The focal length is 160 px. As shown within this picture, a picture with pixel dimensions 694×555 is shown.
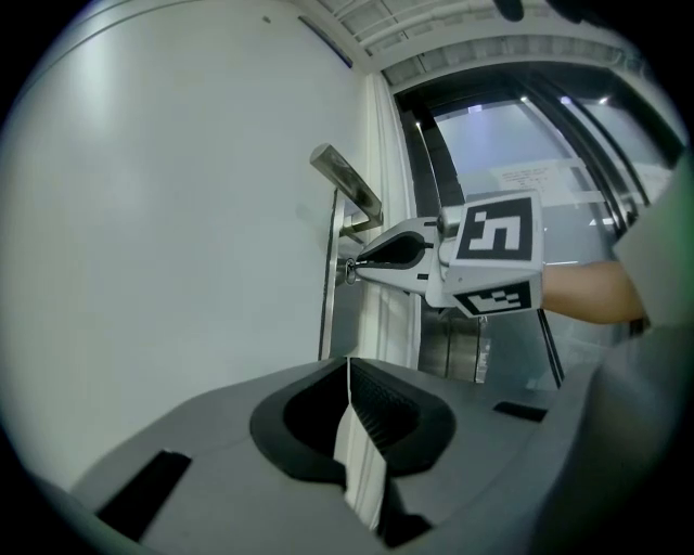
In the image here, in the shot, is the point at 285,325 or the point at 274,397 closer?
the point at 274,397

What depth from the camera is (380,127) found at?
354mm

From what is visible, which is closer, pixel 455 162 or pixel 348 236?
pixel 348 236

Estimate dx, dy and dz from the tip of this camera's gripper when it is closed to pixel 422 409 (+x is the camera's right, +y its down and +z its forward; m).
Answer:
(0.023, 0.001, -0.057)

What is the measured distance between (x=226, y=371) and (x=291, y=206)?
0.569 ft

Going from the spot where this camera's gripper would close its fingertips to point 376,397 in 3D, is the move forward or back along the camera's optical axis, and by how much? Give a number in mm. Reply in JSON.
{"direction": "back", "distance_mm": 31}

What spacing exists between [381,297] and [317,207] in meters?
0.16

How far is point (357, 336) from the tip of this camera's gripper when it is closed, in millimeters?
126

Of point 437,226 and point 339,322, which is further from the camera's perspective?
point 339,322

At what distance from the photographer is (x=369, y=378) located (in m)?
0.09

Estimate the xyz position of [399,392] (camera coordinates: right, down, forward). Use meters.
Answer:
(0.025, 0.055, 0.067)

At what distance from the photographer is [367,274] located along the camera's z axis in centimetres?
19.3

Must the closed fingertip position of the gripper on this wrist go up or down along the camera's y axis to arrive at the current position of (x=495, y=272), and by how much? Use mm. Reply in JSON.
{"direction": "up", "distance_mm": 57}

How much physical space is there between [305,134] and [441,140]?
92.6cm

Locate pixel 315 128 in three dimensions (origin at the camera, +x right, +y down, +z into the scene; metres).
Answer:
(-0.052, -0.238, 0.203)

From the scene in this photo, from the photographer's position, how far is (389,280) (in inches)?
6.81

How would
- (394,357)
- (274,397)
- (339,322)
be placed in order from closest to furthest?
(274,397) → (339,322) → (394,357)

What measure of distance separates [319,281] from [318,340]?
0.07 m

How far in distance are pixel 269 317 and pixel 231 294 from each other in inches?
1.60

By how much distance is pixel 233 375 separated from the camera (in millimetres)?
108

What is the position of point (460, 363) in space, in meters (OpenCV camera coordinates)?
(0.388, 0.295, 0.460)

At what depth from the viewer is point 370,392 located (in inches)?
3.31

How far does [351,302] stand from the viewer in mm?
226

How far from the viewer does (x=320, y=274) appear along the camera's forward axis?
0.20m

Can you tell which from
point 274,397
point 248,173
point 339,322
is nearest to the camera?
point 274,397

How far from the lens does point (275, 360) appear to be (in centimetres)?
14.1

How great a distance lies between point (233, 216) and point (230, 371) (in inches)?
5.18
